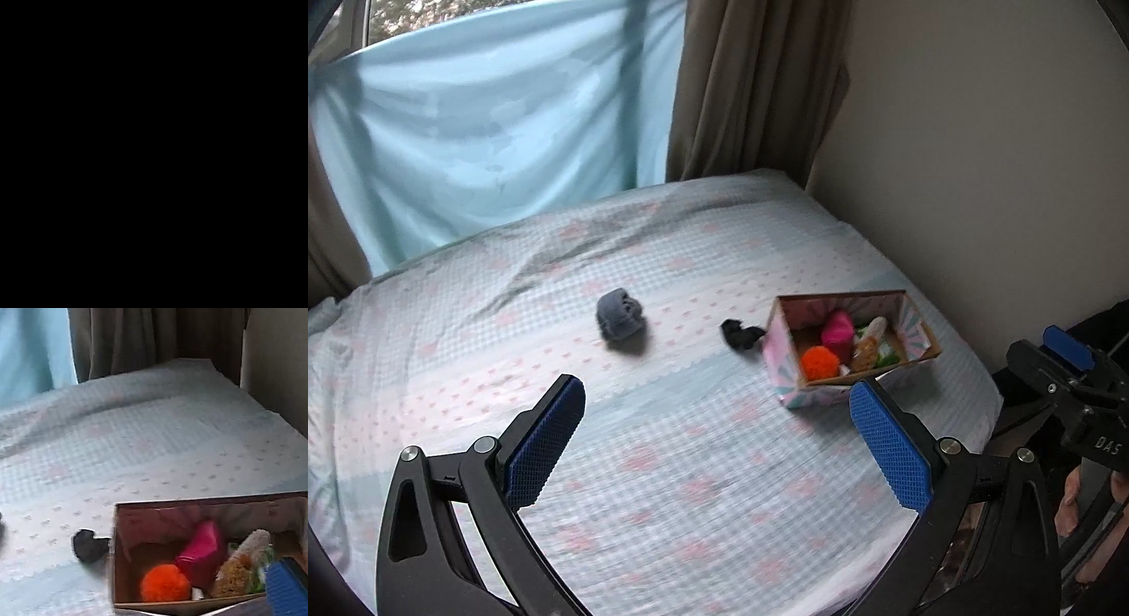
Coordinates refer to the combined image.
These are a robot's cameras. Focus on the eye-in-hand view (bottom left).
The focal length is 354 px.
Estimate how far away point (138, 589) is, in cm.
50.1
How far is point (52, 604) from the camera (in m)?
0.51
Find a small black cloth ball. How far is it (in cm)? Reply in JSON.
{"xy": [88, 544], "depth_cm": 56.8}
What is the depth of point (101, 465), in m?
0.73
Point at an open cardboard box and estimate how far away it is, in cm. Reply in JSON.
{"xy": [160, 608], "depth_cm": 39.8}
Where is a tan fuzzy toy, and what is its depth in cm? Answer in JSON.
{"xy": [235, 571], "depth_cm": 45.3}
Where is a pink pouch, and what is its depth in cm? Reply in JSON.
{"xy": [201, 552], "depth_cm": 48.2}
